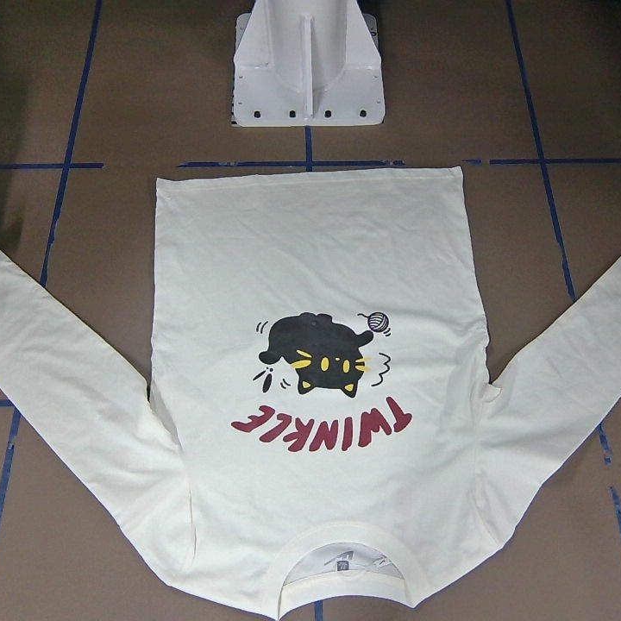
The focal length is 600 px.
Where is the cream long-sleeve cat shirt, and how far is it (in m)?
(327, 429), 0.811 m
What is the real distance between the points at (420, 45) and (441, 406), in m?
0.705
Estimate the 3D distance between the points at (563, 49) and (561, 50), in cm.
0.7
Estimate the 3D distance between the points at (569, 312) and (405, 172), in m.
0.349
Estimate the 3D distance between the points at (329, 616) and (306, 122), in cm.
75.8
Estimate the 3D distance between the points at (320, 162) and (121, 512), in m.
0.612
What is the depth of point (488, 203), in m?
0.981
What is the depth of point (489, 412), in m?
0.816
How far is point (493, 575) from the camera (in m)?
0.748
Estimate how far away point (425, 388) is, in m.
0.842
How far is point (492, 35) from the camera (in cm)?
114.0
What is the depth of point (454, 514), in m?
0.770
